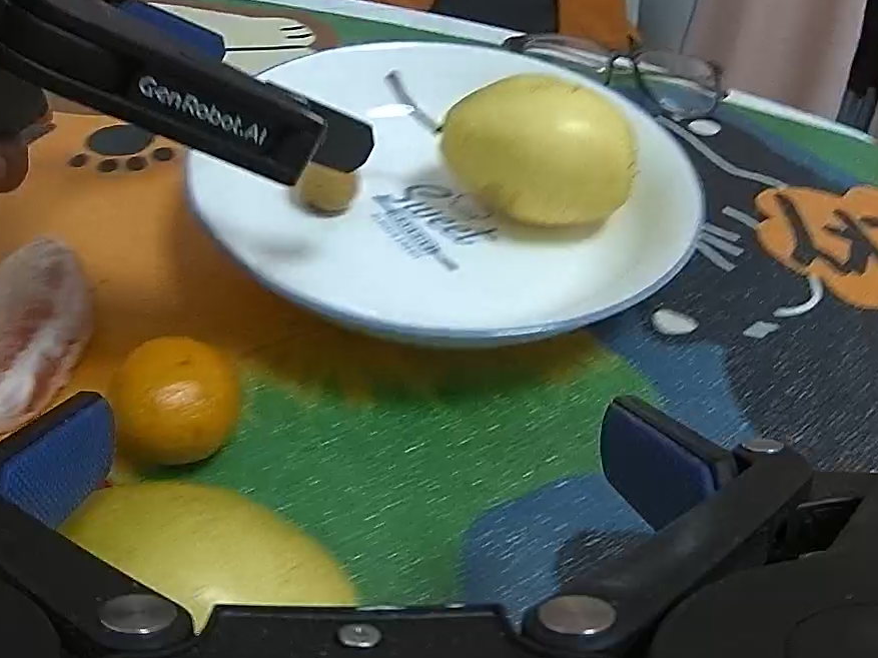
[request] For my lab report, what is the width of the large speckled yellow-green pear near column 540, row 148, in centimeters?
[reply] Close to 7.9cm.
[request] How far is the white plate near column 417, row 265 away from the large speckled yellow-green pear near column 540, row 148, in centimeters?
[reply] My estimate is 6.5cm.
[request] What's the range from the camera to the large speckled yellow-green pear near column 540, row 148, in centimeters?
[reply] The large speckled yellow-green pear near column 540, row 148 sits about 27.0cm away.
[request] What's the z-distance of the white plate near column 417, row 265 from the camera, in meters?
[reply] It's 0.287m away.
